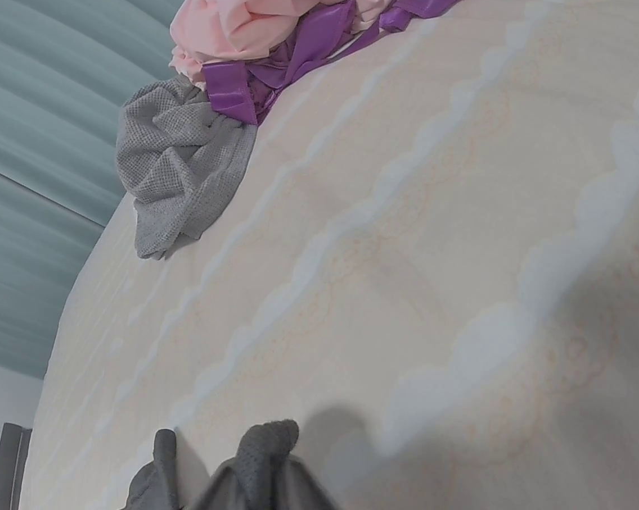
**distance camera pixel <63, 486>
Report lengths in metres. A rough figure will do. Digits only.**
0.19

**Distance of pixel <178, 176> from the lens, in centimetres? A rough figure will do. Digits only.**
23

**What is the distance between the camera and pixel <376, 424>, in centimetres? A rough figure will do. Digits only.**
8

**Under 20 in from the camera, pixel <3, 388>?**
no

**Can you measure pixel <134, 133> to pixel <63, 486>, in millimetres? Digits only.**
423

